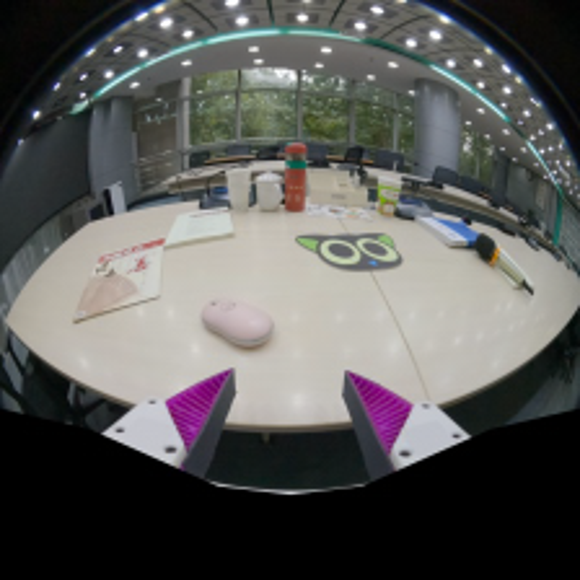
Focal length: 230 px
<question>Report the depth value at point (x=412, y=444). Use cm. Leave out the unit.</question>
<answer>6.4</answer>
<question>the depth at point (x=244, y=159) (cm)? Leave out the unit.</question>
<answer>298.4</answer>
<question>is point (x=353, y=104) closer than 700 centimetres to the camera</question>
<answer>Yep</answer>
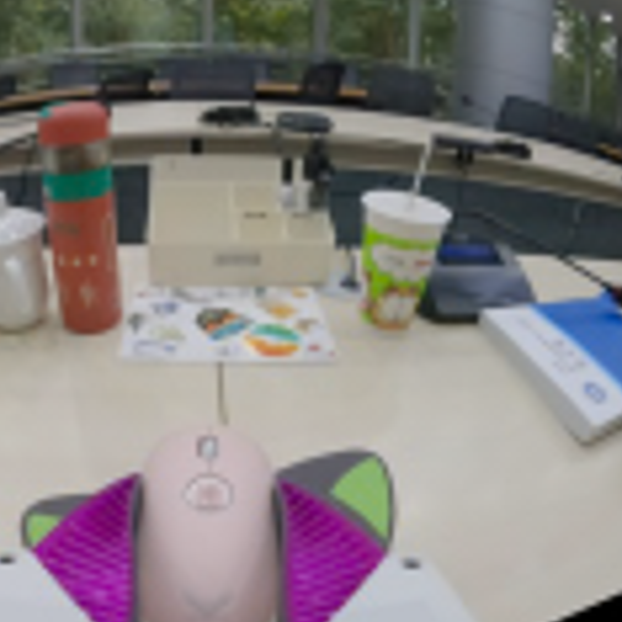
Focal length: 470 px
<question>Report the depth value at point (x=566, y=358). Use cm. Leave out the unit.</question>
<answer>44.7</answer>
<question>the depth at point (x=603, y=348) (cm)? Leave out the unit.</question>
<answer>47.4</answer>
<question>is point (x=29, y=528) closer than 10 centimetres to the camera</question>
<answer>Nope</answer>
